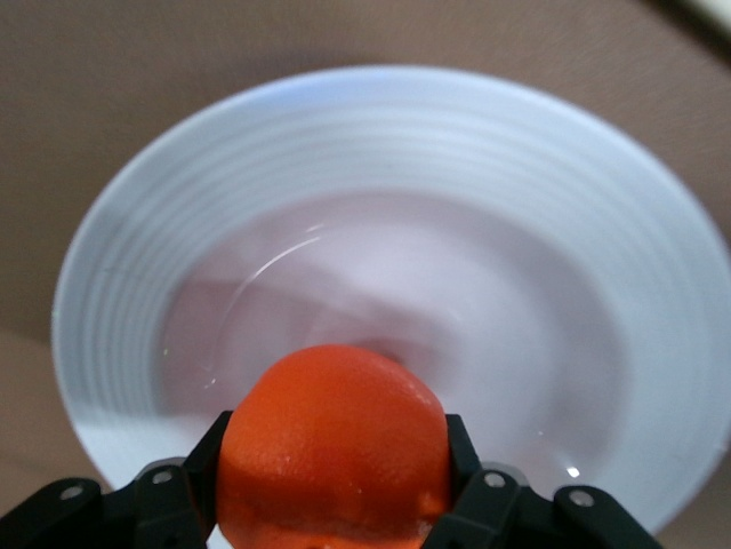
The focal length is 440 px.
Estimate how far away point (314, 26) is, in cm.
12.2
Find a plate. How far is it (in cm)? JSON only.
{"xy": [450, 222], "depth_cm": 14.0}
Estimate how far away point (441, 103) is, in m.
0.114
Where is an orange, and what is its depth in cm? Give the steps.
Location: (334, 462)
Edges: (222, 447), (448, 447)
Size in pixels = 448 - 222 = 226 px
Physical size: about 6.5 cm
Distance = focal length * physical size / size in pixels = 440 * 6.5 / 226 = 12.7 cm
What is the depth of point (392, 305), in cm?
15.7
